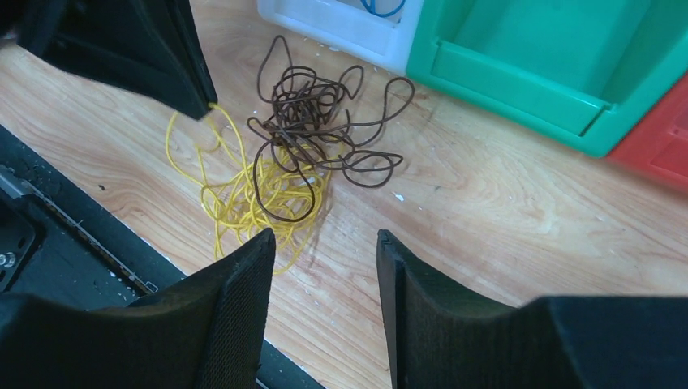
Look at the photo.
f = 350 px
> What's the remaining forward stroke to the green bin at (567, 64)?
12.4 cm in the pointing direction.
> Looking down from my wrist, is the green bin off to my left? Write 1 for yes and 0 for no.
0
